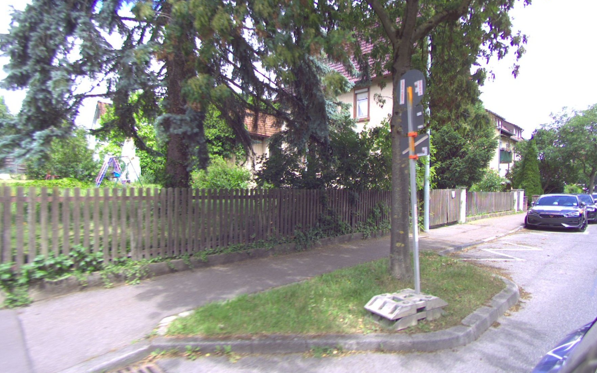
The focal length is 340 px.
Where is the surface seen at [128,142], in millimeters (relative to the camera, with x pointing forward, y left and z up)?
(9826, 5054, 1255)

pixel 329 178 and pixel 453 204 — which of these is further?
pixel 453 204

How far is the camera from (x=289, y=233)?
7124 mm

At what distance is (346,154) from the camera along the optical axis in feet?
28.0

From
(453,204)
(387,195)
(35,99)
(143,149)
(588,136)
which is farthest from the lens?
(588,136)

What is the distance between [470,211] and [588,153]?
69.4ft

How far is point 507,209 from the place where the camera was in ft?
64.6

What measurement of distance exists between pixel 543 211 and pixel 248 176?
39.7ft

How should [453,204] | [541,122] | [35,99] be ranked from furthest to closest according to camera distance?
[541,122], [453,204], [35,99]

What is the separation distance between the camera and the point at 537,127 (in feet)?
97.0

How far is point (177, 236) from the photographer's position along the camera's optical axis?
223 inches

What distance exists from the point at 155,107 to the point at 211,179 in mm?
11952

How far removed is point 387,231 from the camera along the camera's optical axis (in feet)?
32.5

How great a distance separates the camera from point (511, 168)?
39.5m

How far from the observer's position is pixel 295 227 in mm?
7211

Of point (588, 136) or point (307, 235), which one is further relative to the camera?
point (588, 136)

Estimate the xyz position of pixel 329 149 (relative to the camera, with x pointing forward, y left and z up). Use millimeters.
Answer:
(9501, -872, 988)

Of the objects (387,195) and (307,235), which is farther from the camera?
(387,195)

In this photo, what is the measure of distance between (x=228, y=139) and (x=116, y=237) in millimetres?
5366

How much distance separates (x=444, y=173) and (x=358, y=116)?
251 inches

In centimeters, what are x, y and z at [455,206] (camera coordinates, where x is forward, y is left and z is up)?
(1381, -635, -79)

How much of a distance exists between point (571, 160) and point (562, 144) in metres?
4.47

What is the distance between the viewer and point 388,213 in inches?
398
